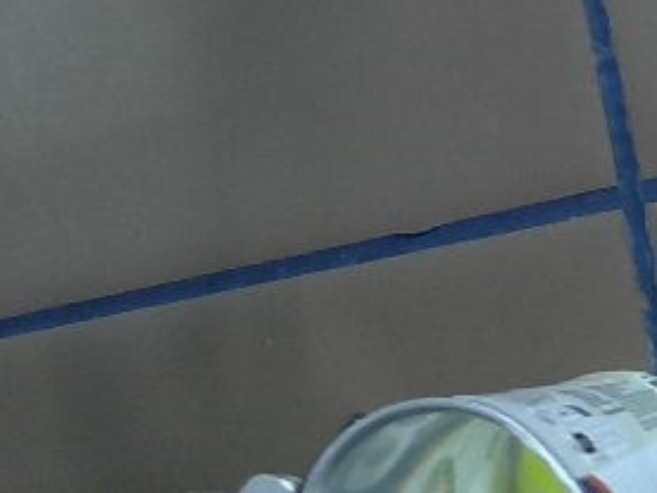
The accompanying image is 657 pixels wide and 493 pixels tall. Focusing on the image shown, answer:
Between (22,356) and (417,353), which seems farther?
(22,356)

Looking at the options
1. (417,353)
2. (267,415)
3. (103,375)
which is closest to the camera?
(417,353)

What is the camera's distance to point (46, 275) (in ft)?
1.923

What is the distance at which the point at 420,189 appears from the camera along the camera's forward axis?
1.609ft

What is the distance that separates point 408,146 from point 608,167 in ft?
0.306

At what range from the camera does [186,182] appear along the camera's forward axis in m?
0.551

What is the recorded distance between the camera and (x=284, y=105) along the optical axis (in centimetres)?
52.8

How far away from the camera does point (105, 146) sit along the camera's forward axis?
57.5 cm

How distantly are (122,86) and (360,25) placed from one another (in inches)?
5.28

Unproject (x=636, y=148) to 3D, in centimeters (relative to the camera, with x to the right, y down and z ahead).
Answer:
(12.7, -4.1, 44.5)

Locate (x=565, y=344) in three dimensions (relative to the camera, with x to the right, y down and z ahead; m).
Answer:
(0.099, 0.041, 0.453)

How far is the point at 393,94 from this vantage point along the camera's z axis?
501mm

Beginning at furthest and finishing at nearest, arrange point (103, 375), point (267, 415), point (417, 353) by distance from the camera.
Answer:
point (103, 375) → point (267, 415) → point (417, 353)

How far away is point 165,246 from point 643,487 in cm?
31.5

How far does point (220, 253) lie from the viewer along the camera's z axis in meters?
0.538

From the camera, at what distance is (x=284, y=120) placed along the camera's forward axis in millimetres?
527

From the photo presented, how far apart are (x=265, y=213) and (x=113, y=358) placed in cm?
10.9

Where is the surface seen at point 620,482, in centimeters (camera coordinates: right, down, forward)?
(7.5, 6.1, 27.8)

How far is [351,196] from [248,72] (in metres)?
0.084

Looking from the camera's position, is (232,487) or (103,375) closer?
(232,487)

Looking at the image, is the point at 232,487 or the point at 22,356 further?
the point at 22,356

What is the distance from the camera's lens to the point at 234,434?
526mm

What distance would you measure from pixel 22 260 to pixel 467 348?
0.249 m
